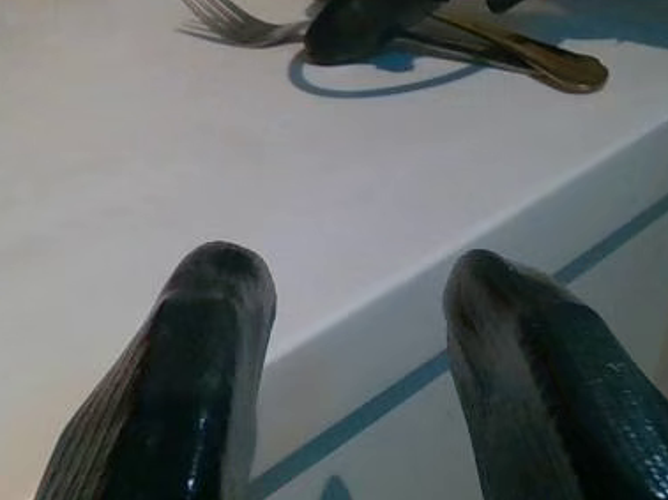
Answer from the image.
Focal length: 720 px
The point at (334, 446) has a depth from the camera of 22.7 cm.
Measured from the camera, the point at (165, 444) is 6.3 cm away.
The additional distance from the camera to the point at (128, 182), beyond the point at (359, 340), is 5.3 cm.
